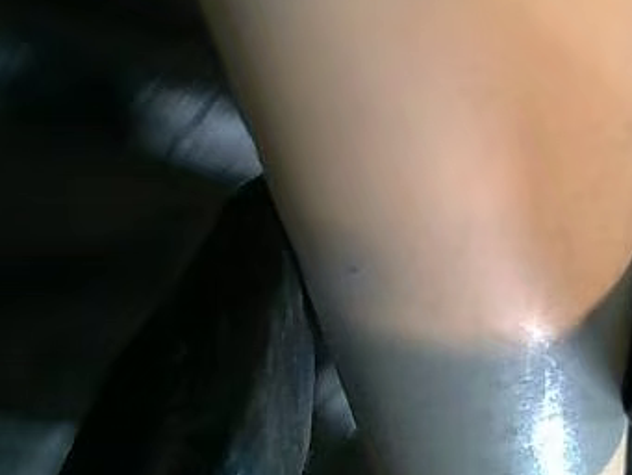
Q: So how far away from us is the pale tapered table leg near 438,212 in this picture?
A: Roughly 6.2 cm from the viewpoint.
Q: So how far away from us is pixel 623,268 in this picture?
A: Roughly 6.8 cm from the viewpoint.
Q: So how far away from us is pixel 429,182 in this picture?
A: Roughly 6.1 cm from the viewpoint.
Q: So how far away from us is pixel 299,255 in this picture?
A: Roughly 7.5 cm from the viewpoint.
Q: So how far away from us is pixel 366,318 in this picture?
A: Roughly 7.2 cm from the viewpoint.
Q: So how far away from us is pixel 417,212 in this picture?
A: Roughly 6.2 cm from the viewpoint.
